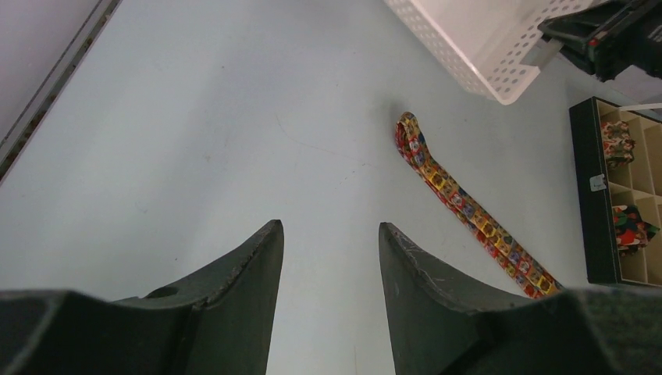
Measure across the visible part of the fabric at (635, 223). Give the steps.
Physical size ≈ 7.0 cm
Edge pixels: (633, 206), (639, 249)
Size in the image = sqrt((639 - 633)^2 + (249 - 206)^2) = 43 px
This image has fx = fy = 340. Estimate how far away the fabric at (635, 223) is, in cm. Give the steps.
Distance from the camera = focal length * physical size / size in the image = 340 * 7.0 / 43 = 55.3 cm
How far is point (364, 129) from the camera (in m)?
0.491
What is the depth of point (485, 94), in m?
0.431
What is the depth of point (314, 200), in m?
0.438
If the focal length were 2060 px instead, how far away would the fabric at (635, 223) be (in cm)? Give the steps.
Distance from the camera = focal length * physical size / size in the image = 2060 * 7.0 / 43 = 335.3 cm
